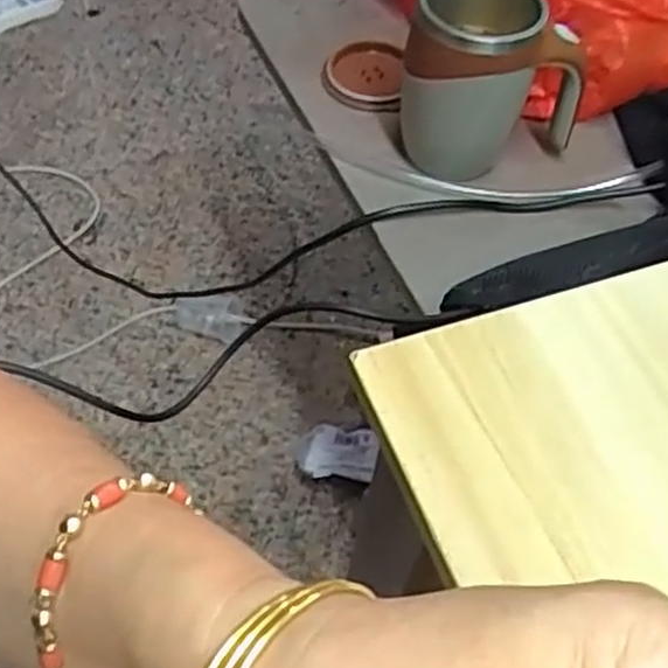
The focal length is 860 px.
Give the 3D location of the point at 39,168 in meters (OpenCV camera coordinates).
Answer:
(-0.458, -0.257, 1.332)

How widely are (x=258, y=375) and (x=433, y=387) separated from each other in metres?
0.848

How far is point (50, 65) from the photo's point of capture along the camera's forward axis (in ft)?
4.977

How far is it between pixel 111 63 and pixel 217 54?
18.6 cm

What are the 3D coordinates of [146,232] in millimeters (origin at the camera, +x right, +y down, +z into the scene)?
(-282, -152, 1295)

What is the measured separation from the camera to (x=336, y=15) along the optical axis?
0.811 metres

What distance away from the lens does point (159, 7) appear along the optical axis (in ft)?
5.142

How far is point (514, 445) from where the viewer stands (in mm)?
341

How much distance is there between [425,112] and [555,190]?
118mm

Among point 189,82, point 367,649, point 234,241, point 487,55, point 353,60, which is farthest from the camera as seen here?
point 189,82

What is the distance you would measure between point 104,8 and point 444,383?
146.9cm

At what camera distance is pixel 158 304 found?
1.204 metres

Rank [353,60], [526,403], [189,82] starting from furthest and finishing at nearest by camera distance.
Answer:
[189,82], [353,60], [526,403]

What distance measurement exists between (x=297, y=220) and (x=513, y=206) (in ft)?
2.296

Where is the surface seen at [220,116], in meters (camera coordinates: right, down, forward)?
(-0.186, -0.357, 1.406)

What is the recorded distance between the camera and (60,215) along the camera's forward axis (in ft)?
4.236

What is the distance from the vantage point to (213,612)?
0.582ft

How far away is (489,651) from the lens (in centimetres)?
15.2

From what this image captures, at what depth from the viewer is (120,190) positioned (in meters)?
1.350

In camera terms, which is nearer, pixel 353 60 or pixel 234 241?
pixel 353 60

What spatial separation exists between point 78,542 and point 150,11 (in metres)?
1.536

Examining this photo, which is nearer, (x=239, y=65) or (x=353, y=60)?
(x=353, y=60)
